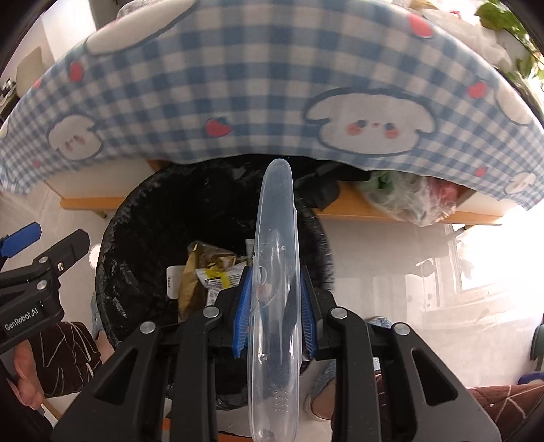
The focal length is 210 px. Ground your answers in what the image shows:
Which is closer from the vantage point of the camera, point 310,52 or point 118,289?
point 310,52

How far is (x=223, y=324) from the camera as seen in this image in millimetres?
72

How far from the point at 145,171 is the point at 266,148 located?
0.681 ft

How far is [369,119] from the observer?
5.86 inches

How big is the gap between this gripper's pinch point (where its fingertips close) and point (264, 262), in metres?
0.014

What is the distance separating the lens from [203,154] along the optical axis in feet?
0.647

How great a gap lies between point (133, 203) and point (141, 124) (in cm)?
11.5

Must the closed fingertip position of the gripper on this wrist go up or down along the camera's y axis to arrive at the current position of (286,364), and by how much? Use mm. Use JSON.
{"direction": "down", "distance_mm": 41}

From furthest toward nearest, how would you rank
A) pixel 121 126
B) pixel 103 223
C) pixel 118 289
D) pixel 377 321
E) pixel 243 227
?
pixel 103 223
pixel 377 321
pixel 243 227
pixel 118 289
pixel 121 126

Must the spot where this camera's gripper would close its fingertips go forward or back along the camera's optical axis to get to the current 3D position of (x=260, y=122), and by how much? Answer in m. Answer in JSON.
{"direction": "forward", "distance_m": 0.034}

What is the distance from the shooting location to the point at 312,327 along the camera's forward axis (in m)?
0.073

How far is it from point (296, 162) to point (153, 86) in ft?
0.690

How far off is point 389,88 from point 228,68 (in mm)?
117

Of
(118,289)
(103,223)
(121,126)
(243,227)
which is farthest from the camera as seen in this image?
(103,223)

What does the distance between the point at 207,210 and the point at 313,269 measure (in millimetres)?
186

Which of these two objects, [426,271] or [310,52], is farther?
[426,271]

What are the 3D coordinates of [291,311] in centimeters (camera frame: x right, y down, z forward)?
(0.8, 5.2, 11.2)

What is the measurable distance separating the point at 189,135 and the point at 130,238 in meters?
0.168

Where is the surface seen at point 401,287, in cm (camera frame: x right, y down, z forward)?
(33.9, 18.0, 48.1)

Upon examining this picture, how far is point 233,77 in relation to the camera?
0.398 ft

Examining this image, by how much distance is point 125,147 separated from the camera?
17.6 cm

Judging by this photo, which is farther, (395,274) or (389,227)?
(389,227)

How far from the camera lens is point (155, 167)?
262mm

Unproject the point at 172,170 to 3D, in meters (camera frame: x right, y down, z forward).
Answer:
(-0.133, -0.065, 0.237)

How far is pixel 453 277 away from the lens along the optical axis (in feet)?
1.720

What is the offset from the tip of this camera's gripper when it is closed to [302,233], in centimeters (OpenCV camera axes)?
(2.6, -2.3, 10.0)

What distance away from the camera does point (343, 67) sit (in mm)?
109
